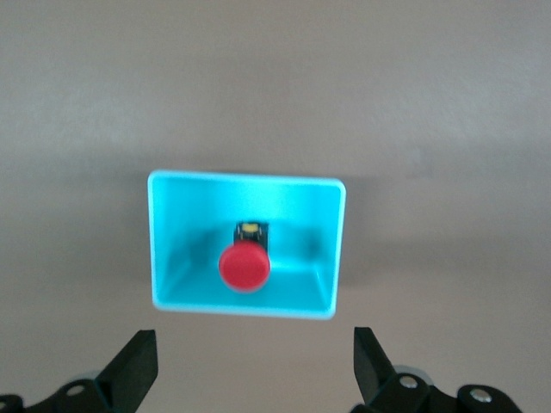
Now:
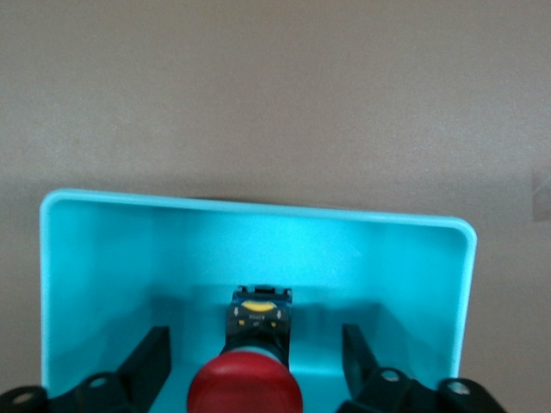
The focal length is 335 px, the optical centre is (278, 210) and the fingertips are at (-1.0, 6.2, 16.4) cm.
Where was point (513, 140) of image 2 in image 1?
[394, 134]
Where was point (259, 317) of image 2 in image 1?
[249, 231]
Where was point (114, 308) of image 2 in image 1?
[176, 231]
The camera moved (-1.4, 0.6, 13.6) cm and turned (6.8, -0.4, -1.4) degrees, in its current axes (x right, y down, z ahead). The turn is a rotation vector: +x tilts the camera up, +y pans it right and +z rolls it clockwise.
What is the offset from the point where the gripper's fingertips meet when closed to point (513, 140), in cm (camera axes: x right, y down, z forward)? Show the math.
Same point in image 1: (394, 134)
Lens distortion: small
Corrected for the turn = (394, 134) rotated by (-6.8, 0.4, 1.4) degrees = (396, 178)
Parallax in x = 396 − 513 = -117 px
Pixels from centre = 396 − 278 = 118 px
Depth = (focal length × move right − pixels from centre × move ahead) / parallax = (335 × (-1.4) − 118 × 13.6) / (-117) = (-469 − 1604.8) / (-117) = -2073.8 / (-117) = 17.7 cm
Right of the camera ≈ 12.6 cm
Down from the camera ≈ -3.7 cm
Offset = (right, down, depth) − fingertips = (12.6, -3.7, 17.7) − (-1.0, 6.2, 16.4) = (13.6, -9.9, 1.3) cm
Between the fingers? no
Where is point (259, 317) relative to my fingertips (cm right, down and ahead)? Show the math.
Same point in image 1: (249, 231)
Lens distortion: small
Corrected for the turn = (249, 231) rotated by (-6.8, 0.4, 1.4) degrees = (250, 271)
Parallax in y = 271 − 317 = -46 px
Pixels from centre = 271 − 210 = 61 px
Depth = (focal length × move down − pixels from centre × move ahead) / parallax = (335 × 0.6 − 61 × 13.6) / (-46) = (201 − 829.6) / (-46) = -628.6 / (-46) = 13.7 cm
Right of the camera = (x − centre x) × depth / focal length = (259 − 278) × 13.7 / 335 = -0.8 cm
Down from the camera = (y − centre y) × depth / focal length = (317 − 210) × 13.7 / 335 = 4.4 cm
Offset = (right, down, depth) − fingertips = (-0.8, 4.4, 13.7) − (-1.0, 6.2, 16.4) = (0.2, -1.8, -2.7) cm
Between the fingers? no
